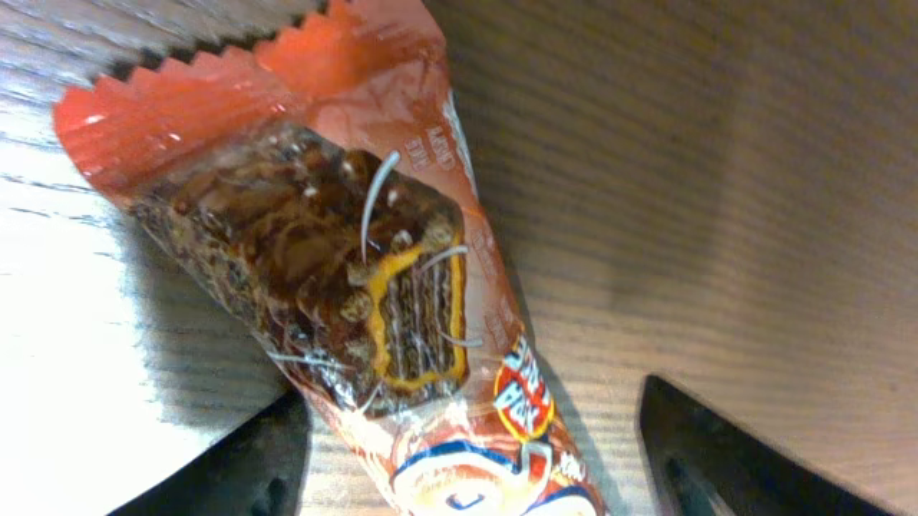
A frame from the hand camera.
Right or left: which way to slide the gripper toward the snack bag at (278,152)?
Going by the photo, left.

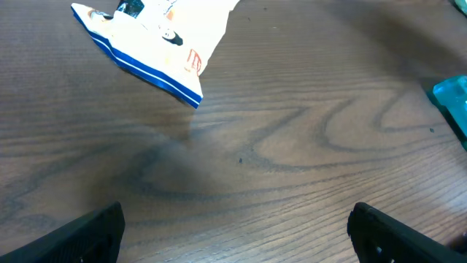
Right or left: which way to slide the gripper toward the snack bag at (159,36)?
Going by the photo, left.

